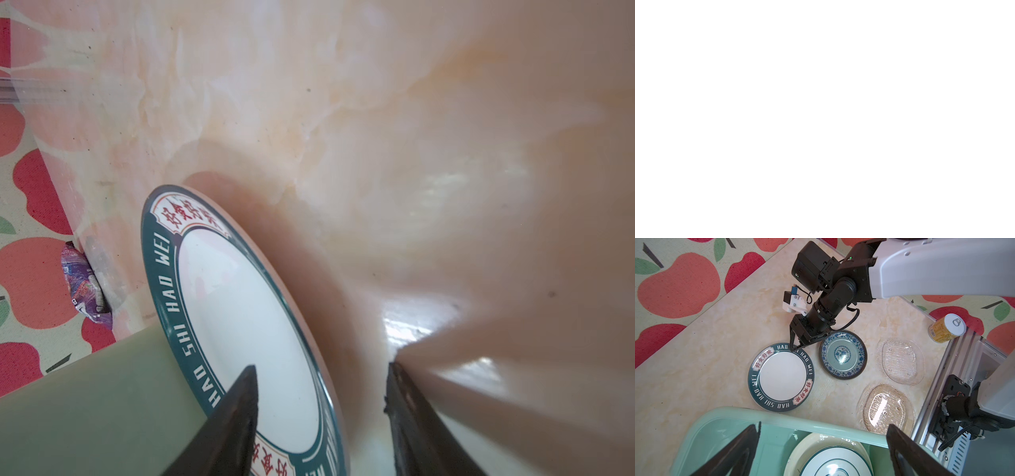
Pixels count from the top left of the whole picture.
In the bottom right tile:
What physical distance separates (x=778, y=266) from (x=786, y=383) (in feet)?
1.337

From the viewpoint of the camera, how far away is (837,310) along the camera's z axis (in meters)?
0.240

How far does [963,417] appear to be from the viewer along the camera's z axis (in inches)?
13.65

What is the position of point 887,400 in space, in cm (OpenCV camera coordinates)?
(19.4, 12.6, 39.5)

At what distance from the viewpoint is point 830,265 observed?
229mm

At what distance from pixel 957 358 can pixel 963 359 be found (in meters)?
0.023

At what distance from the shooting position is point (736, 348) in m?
0.394

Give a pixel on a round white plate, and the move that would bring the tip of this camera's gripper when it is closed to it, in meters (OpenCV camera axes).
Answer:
[781,378], offset (-0.117, 0.012, 0.288)

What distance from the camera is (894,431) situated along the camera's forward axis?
8.6cm

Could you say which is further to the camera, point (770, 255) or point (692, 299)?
point (770, 255)

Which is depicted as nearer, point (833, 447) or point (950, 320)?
point (833, 447)

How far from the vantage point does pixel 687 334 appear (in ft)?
1.285

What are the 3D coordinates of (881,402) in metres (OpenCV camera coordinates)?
(0.174, 0.131, 0.391)

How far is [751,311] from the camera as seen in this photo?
0.432m

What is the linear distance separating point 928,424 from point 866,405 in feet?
0.619

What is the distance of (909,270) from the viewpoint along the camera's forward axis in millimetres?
146

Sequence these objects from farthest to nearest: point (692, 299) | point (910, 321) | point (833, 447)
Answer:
point (910, 321), point (692, 299), point (833, 447)

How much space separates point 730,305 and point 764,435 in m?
0.385
